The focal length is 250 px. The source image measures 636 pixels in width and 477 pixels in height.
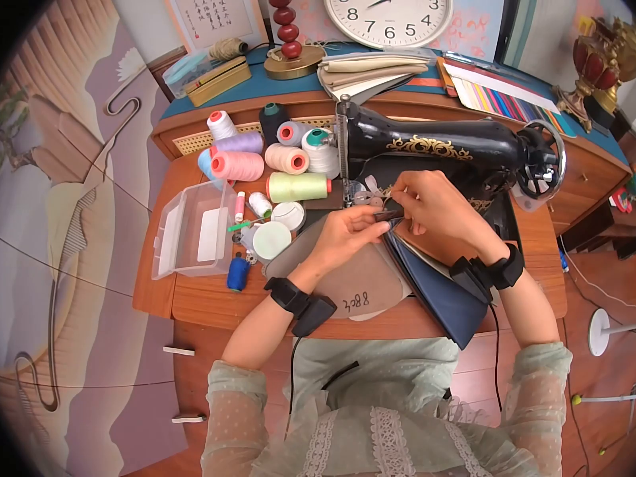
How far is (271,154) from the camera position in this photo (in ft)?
1.413

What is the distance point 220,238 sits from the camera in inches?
16.82

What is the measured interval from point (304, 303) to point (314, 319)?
1.05 inches

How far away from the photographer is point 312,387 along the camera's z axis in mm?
505

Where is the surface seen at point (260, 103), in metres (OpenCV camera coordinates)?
(-0.123, -0.276, 0.437)

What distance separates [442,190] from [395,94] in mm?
276

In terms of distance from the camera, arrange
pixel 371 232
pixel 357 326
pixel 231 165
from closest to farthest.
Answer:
pixel 371 232 → pixel 357 326 → pixel 231 165

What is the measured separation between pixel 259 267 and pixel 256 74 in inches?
18.59

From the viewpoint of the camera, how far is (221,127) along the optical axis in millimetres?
439

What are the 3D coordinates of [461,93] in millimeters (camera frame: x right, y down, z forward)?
(281, -297, 364)

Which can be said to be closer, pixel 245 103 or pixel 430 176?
pixel 430 176

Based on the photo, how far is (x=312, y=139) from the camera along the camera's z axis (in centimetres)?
38.2

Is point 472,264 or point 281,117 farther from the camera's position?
point 281,117

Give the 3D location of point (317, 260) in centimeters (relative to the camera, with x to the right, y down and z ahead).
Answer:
(-0.1, 2.9, 32.2)

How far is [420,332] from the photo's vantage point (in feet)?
1.087

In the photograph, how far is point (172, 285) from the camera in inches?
16.54

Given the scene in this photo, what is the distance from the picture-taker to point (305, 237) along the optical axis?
1.313 ft

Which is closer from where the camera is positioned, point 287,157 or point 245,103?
point 287,157

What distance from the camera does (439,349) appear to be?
0.512m

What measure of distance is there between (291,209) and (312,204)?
0.040 m

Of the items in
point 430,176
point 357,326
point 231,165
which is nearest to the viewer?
point 430,176

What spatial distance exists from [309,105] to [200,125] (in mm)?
274

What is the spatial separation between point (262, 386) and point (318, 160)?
1.212 ft
